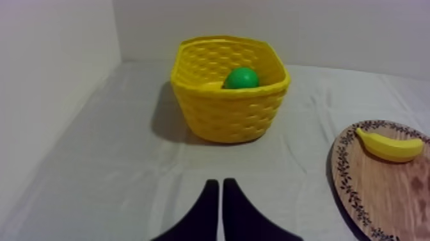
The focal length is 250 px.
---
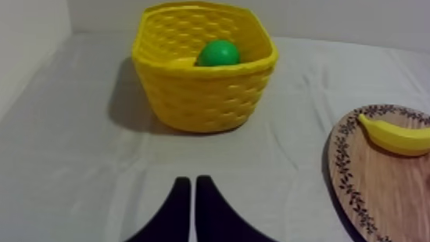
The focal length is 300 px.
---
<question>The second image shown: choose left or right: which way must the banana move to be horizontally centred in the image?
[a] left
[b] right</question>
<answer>[a] left</answer>
